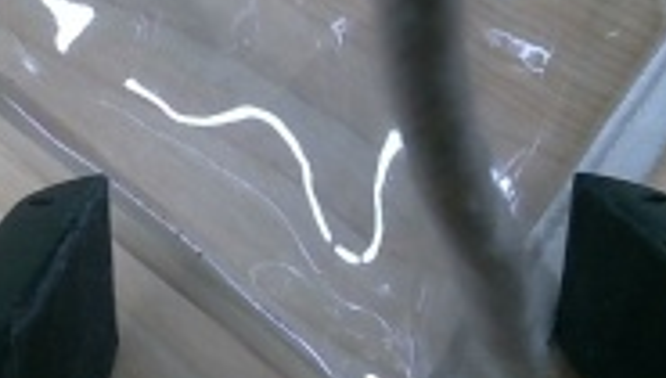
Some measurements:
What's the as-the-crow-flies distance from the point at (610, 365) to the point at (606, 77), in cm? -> Approximately 6.3 cm
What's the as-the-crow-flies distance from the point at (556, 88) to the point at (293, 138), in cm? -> Approximately 4.4 cm
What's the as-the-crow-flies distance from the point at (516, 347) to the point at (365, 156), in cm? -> Approximately 3.6 cm
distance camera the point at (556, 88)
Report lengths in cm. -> Approximately 13.1 cm
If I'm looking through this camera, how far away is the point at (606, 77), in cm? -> Approximately 13.3 cm
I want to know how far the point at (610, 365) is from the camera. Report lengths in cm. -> Approximately 8.5 cm
